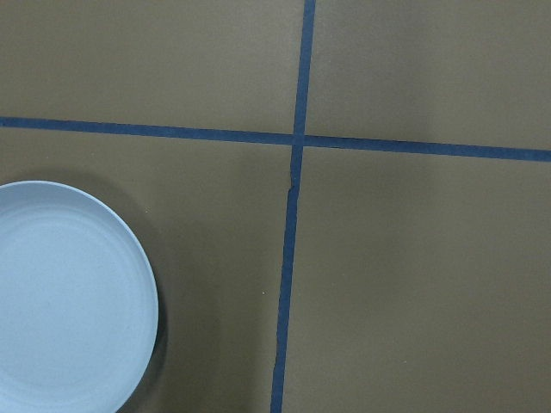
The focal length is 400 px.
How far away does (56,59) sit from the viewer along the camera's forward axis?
389 mm

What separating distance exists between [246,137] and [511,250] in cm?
25.8

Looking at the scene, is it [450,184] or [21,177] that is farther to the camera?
[21,177]

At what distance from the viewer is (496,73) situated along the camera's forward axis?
1.173ft

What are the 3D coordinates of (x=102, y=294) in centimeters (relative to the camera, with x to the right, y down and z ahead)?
(-16.2, 8.3, 37.1)

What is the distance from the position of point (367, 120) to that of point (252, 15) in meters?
0.147

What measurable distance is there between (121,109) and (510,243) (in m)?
0.377

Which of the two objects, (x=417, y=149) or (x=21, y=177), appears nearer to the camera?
(x=417, y=149)

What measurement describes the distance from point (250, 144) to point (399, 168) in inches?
5.43

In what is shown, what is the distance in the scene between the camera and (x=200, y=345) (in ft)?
1.207

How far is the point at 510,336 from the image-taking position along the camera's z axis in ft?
1.141

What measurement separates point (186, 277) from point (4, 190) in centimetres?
18.1

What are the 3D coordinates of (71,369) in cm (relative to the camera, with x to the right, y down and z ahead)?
(-19.0, 15.3, 36.9)

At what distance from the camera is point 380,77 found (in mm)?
365

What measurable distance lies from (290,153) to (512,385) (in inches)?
11.13

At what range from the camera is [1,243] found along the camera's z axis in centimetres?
37.7

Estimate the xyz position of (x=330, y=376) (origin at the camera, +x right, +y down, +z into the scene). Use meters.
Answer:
(0.048, 0.154, 0.358)

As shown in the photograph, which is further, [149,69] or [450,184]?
[149,69]

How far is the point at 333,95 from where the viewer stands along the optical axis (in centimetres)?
36.7

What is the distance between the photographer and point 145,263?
0.345 meters

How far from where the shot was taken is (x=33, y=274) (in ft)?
1.236
